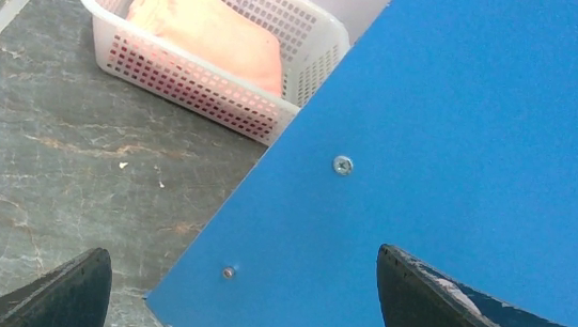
- depth to pixel 532,14 (millimeters): 175
- pixel 317,120 vs pixel 241,100 farther: pixel 241,100
- pixel 556,125 depth estimate (millimeters): 183
